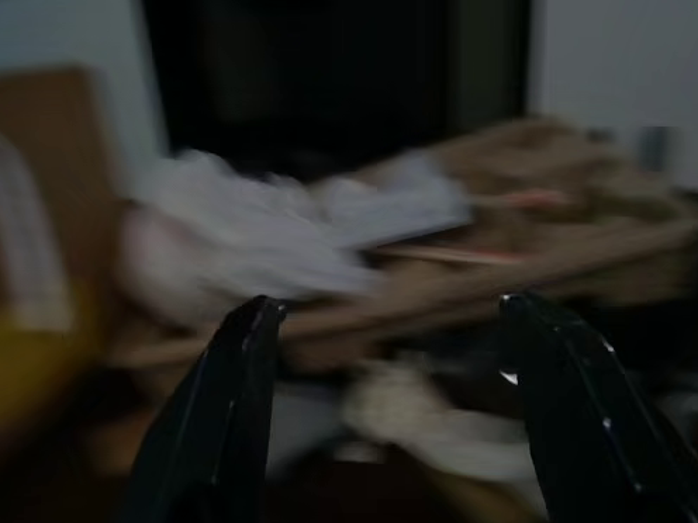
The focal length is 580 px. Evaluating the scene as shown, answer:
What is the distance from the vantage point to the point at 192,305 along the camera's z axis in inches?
16.02

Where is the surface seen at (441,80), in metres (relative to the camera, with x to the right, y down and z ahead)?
(0.139, -0.273, 0.851)

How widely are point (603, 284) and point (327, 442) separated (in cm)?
19.4

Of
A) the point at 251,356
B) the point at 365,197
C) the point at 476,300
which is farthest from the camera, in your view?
the point at 365,197

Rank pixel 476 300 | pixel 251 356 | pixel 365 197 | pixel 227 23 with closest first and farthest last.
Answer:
pixel 251 356 → pixel 476 300 → pixel 365 197 → pixel 227 23

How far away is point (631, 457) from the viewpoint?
0.222 ft

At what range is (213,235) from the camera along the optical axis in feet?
1.219

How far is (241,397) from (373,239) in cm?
33.6

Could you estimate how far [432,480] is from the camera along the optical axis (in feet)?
1.072

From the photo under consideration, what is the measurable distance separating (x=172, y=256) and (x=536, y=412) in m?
0.350

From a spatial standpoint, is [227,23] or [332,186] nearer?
[332,186]

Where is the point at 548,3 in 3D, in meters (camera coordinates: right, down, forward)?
(0.291, -0.377, 0.820)

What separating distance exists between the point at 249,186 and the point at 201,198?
4.1 centimetres

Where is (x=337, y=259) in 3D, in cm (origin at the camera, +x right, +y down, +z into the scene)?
(-0.7, -0.2, 34.2)

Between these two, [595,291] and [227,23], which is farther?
[227,23]

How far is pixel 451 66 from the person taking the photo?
84.5 cm

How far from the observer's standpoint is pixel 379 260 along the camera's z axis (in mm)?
407

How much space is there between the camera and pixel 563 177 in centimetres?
44.7

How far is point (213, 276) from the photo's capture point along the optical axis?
0.379m

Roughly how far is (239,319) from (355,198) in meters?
0.383

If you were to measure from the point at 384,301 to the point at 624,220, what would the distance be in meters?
0.161

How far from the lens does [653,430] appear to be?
71mm

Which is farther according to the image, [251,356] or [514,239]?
[514,239]
